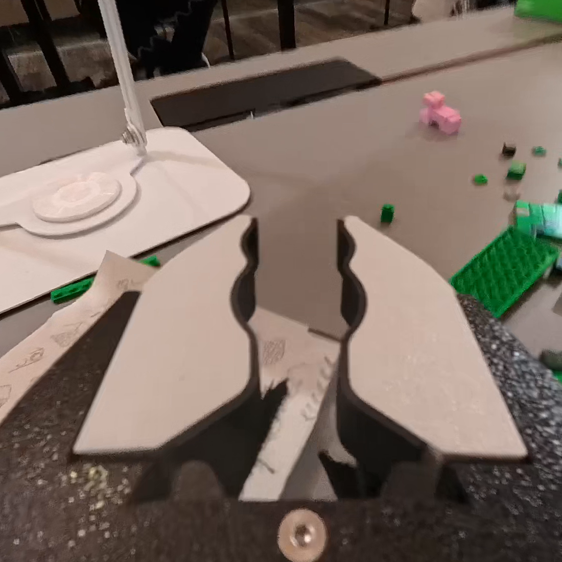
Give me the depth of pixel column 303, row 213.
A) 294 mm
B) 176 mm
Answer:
A) 294 mm
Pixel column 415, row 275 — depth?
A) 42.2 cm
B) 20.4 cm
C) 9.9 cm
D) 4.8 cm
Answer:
C) 9.9 cm
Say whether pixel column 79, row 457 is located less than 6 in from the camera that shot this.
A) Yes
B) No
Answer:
A) Yes
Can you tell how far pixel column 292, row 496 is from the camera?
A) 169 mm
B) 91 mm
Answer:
A) 169 mm
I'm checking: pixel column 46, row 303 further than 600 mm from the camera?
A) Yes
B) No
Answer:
B) No
